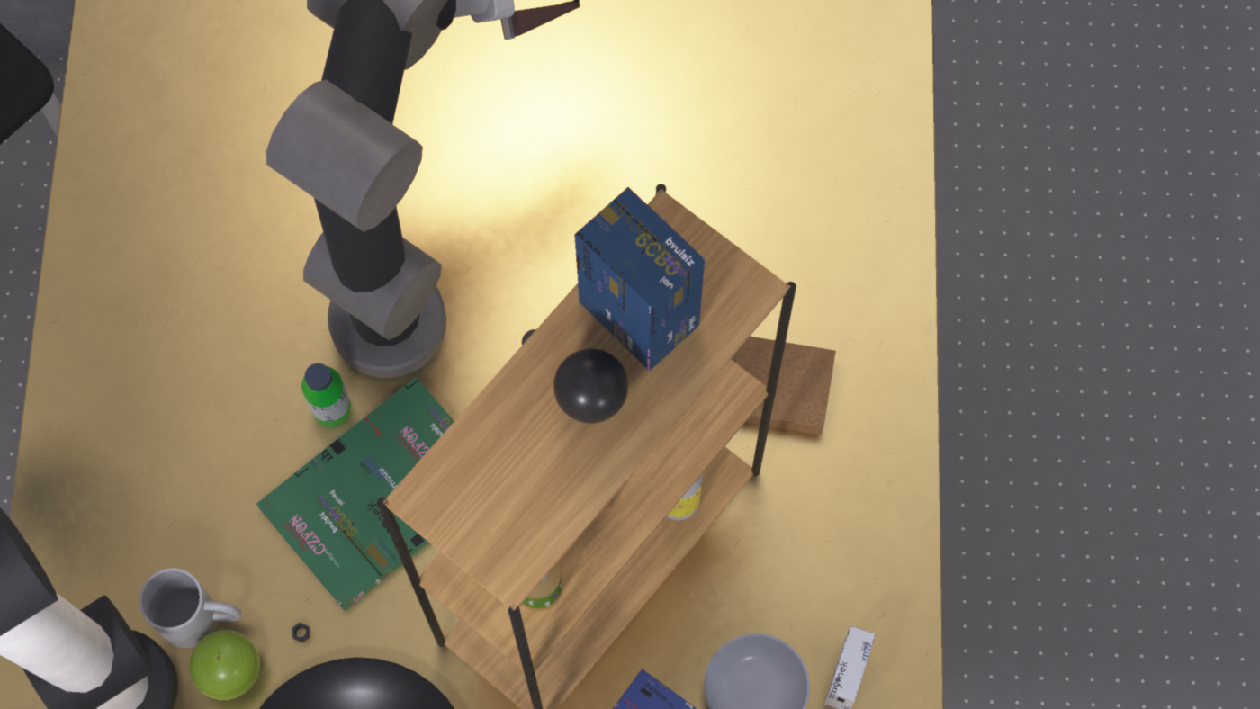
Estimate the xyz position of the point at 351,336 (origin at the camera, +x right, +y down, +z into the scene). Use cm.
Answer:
(-33.2, -2.2, 262.1)

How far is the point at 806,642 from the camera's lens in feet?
8.319

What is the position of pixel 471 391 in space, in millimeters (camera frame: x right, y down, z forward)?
(-191, 45, 2635)

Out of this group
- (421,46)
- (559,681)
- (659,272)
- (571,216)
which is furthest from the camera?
(571,216)

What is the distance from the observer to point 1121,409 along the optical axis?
11.574 feet

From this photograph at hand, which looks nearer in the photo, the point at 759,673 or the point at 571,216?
the point at 759,673

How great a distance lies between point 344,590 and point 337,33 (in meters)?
0.660

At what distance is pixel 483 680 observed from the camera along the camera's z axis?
8.276 feet

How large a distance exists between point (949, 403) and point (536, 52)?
1085 mm

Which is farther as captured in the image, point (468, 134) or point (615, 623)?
point (468, 134)

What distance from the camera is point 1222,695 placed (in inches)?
133.03

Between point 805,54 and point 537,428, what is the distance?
97.4 cm

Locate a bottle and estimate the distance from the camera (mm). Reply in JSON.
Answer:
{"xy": [326, 394], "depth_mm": 2535}

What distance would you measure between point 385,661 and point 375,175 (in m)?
0.635

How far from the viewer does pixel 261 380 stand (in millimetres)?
2640

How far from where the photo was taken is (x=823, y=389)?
2602mm

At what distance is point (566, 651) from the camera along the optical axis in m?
2.526

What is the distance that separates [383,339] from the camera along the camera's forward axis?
2.595 metres
